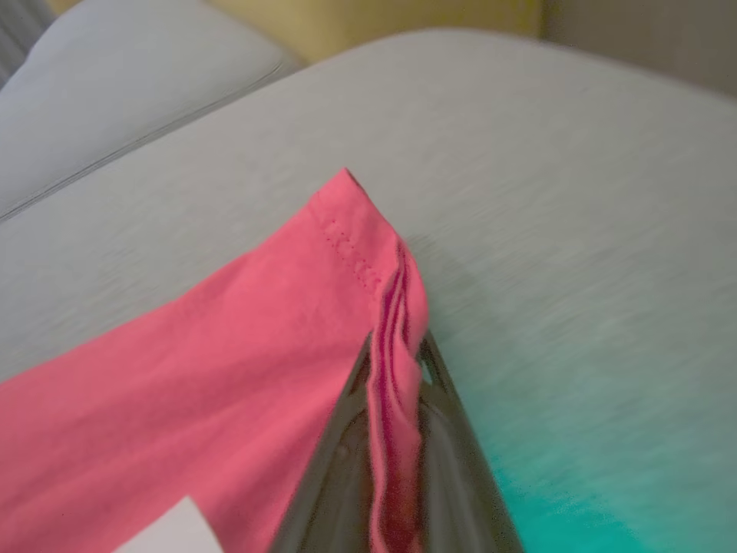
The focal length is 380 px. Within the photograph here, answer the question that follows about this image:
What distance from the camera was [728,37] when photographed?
1.295 feet

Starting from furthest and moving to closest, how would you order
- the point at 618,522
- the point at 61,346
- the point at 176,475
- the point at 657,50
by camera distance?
1. the point at 657,50
2. the point at 61,346
3. the point at 176,475
4. the point at 618,522

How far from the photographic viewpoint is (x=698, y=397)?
3.37 inches

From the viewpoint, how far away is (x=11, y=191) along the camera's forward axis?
0.419 metres

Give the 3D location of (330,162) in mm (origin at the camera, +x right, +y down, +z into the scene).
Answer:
(-18, -56, 192)

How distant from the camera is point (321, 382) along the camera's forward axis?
0.104m

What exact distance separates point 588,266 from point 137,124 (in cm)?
48.2

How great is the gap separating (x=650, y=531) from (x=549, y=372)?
0.041 metres

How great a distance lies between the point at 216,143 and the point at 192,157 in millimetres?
17

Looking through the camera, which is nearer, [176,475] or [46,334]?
[176,475]

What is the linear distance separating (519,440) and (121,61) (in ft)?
2.211

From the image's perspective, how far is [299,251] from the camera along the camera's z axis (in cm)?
12.8

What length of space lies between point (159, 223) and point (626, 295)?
7.84 inches

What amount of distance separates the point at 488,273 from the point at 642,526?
0.078 meters

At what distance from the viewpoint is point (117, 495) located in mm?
95

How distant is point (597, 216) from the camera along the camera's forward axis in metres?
0.131

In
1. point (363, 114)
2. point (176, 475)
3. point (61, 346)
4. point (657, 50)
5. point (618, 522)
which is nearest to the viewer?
point (618, 522)

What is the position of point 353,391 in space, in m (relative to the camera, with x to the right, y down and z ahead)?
(-0.003, 0.024, 0.076)

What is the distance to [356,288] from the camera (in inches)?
4.57

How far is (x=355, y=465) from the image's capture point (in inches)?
2.49

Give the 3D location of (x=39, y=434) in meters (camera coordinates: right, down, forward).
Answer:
(-0.097, 0.046, 0.110)

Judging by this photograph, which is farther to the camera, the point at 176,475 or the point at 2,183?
the point at 2,183

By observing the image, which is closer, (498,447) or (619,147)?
(498,447)
